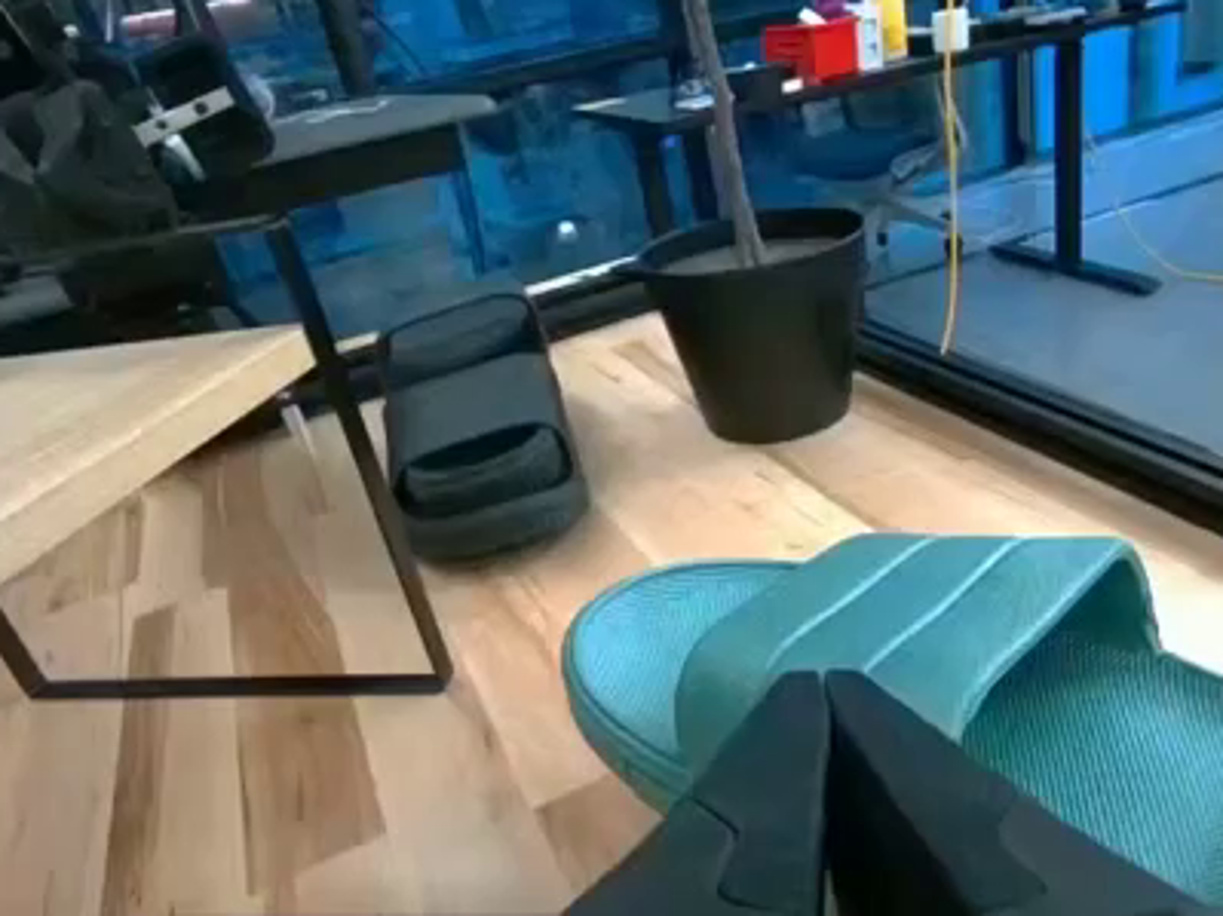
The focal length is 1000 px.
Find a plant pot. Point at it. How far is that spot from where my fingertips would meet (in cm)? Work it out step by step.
Where the fingertips would meet: at (832, 710), depth ≈ 10.9 cm
Plant pot: at (761, 323), depth ≈ 48.9 cm
Forward = object depth - fingertip depth = 48.9 - 10.9 = 38.0 cm
Right of the fingertips ≈ 0.2 cm
Down from the fingertips ≈ -12.5 cm
Total distance = √(forward² + right² + down²) = √(38.0² + 0.2² + (-12.5)²) = 40.0 cm
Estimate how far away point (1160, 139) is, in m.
4.777
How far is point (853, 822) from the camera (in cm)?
8.5
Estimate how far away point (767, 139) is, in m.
3.539
